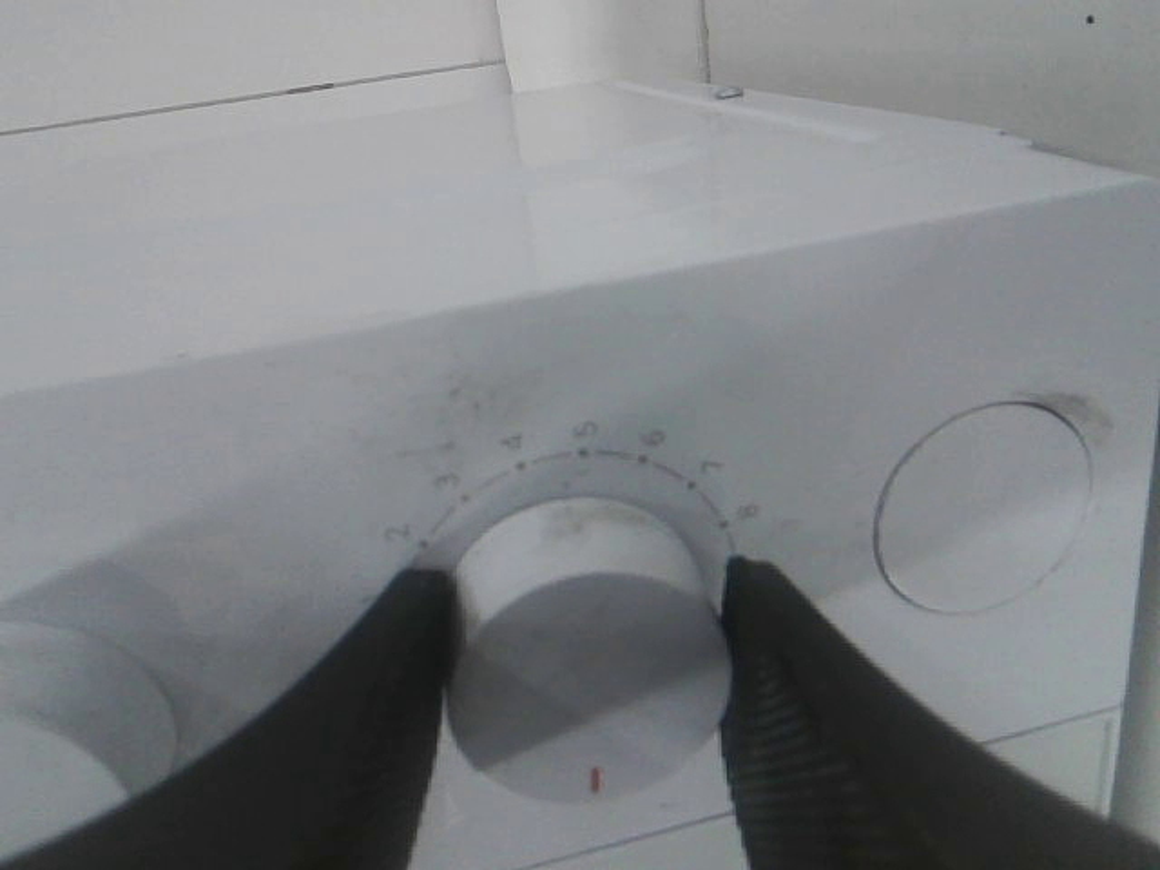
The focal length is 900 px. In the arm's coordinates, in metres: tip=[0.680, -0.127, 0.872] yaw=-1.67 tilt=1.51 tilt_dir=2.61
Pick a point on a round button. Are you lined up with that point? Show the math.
Round button: pixel (985, 502)
Going straight down, the gripper lands at: (582, 635)
Gap right in the picture: about -0.009 m (as if seen from straight overhead; perspective puts the point's pixel right of the landing spot)
Gap up in the picture: about -0.012 m (as if seen from straight overhead; perspective puts the point's pixel above the landing spot)
Picture right, in the arm's axes = (cos(yaw), sin(yaw)) = (cos(-1.67), sin(-1.67)) = (-0.099, -0.995)
Picture up, in the arm's axes = (-sin(yaw), cos(yaw)) = (0.995, -0.099)
Move = gap right * picture right + gap up * picture up = -0.009 * (-0.099, -0.995) + (-0.012) * (0.995, -0.099) = (-0.011, 0.010) m
Target = tip + move = (0.680, -0.127) + (-0.011, 0.010) = (0.669, -0.117) m
Distance to move = sqrt((-0.011)^2 + 0.010^2) = 0.015 m
Lined up (within 0.02 m)? 0.015 < 0.02, so yes
